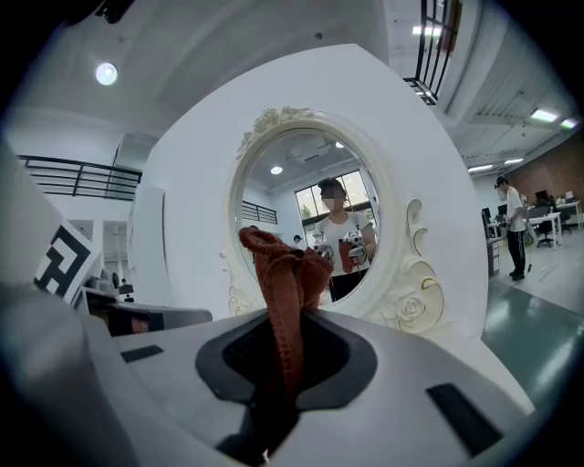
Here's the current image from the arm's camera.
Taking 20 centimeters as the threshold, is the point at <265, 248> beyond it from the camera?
No
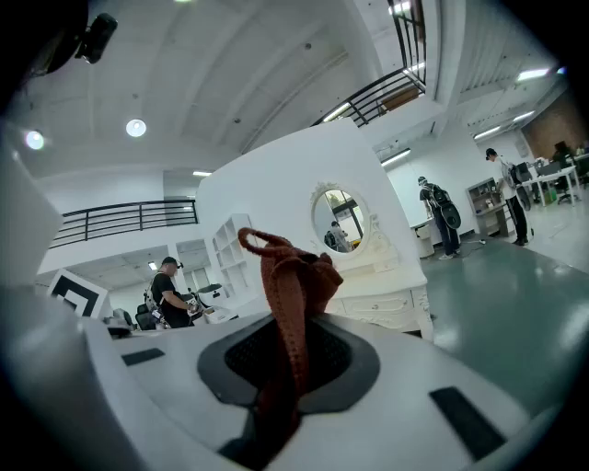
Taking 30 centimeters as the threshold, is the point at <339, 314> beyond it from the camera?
Yes
